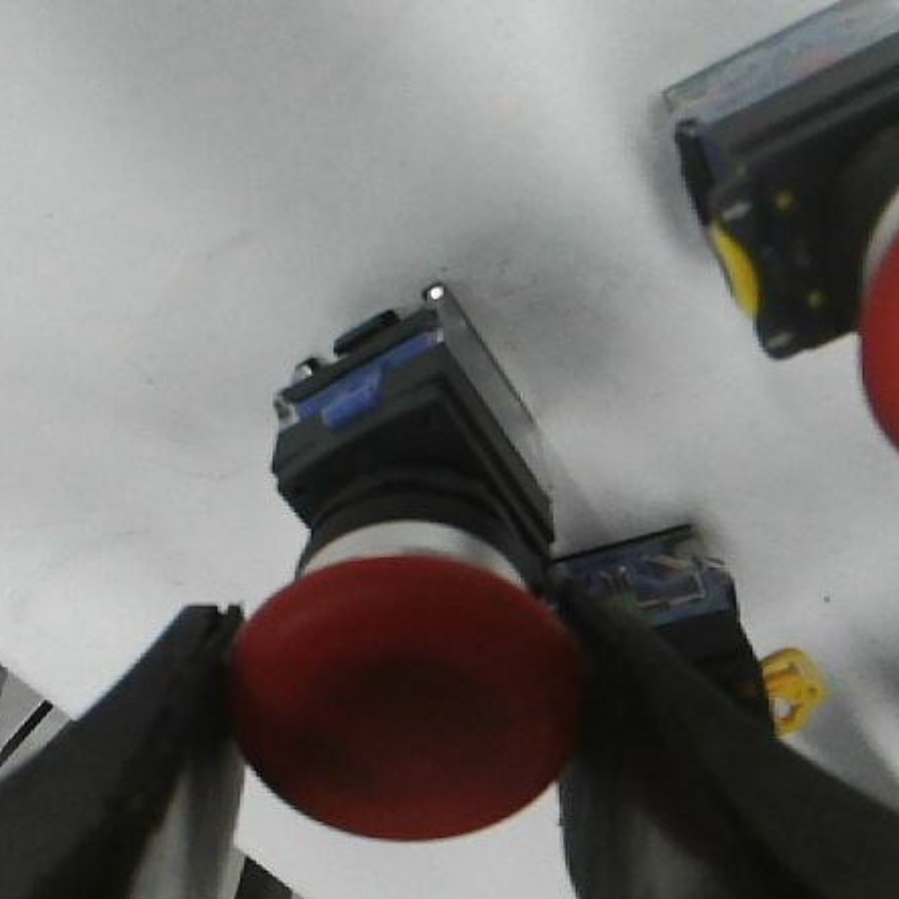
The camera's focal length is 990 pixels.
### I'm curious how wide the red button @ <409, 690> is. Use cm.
3.8 centimeters

